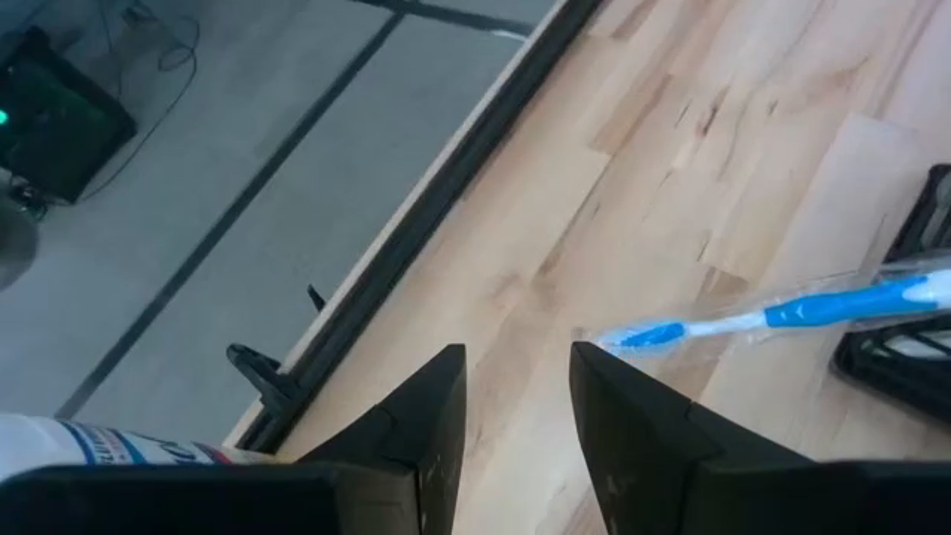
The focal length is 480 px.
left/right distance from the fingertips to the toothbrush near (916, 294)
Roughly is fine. Roughly 15cm to the right.
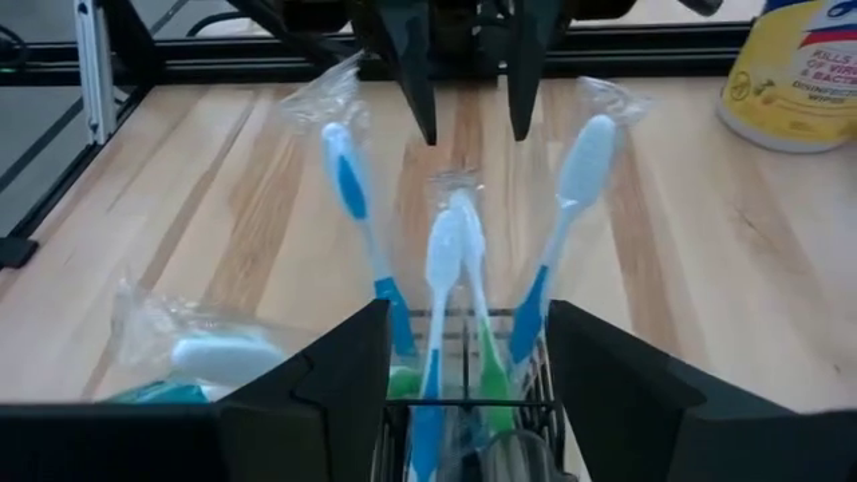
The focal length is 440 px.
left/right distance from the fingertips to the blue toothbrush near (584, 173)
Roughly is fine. Roughly 4cm to the right.
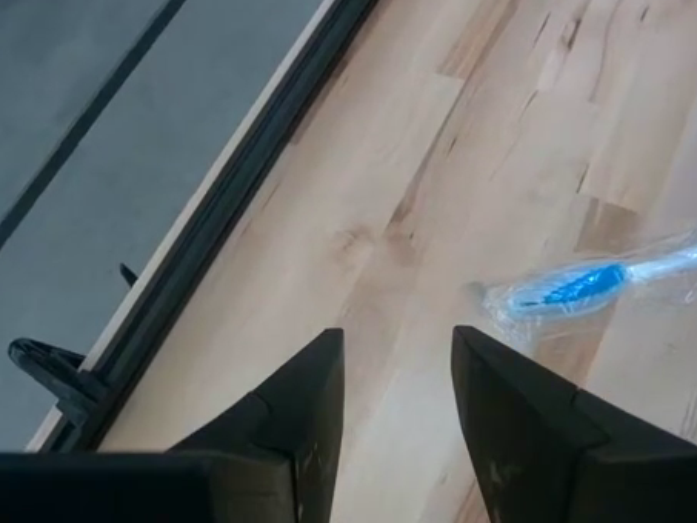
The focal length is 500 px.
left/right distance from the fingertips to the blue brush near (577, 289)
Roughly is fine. Roughly 5cm to the right.
